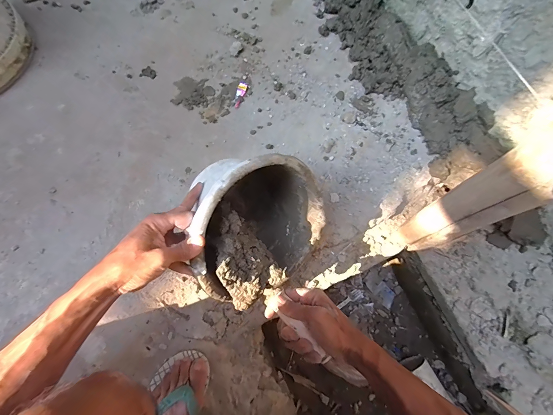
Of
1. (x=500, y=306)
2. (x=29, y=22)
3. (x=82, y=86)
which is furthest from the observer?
(x=29, y=22)

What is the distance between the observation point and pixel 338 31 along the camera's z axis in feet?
2.315

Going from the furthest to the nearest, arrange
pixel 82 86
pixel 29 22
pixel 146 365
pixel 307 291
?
pixel 29 22, pixel 82 86, pixel 146 365, pixel 307 291

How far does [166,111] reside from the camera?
65.7cm

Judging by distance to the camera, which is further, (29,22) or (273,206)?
(29,22)

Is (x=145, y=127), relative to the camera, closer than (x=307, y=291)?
No

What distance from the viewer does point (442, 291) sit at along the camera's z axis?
582mm

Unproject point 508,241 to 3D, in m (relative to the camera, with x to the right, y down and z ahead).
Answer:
(0.474, 0.070, 0.552)

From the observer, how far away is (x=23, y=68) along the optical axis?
0.684 m

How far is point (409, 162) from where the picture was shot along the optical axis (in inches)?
23.98

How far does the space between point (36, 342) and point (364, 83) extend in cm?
73.1

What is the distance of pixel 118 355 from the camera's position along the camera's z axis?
0.511 m

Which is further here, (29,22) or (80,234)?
(29,22)

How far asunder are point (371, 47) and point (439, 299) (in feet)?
1.993

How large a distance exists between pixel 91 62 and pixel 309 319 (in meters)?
0.797

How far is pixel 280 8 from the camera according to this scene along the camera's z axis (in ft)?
2.443

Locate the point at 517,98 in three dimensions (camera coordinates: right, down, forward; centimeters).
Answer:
(46.5, -21.1, 52.1)

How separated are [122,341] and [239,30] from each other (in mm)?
780

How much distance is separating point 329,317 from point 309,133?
1.408 ft

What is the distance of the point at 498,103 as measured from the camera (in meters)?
0.559

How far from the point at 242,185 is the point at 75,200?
1.243 feet

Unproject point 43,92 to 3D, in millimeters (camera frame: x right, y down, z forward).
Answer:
(-573, -284, 665)

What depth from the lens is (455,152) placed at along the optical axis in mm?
566
